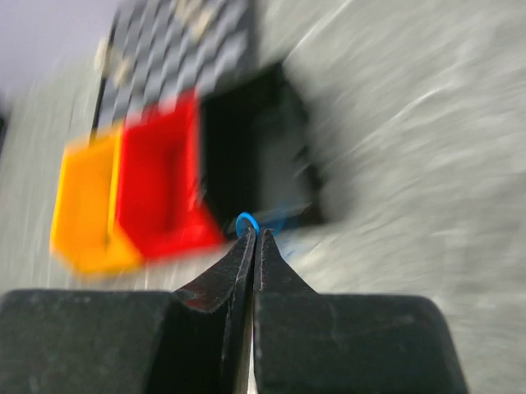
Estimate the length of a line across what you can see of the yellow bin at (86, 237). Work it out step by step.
Physical size: about 18.1 cm
Opposite edges: (80, 146), (98, 273)
Size in the image = sqrt((98 - 80)^2 + (273 - 146)^2) = 128 px
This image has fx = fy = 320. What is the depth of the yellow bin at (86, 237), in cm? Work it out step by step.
Depth = focal length * physical size / size in the image = 320 * 18.1 / 128 = 45.2 cm
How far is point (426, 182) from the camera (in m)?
0.313
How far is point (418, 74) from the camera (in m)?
0.349
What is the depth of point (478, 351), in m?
0.259
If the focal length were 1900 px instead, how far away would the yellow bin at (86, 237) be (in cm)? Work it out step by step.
Depth = focal length * physical size / size in the image = 1900 * 18.1 / 128 = 268.7 cm
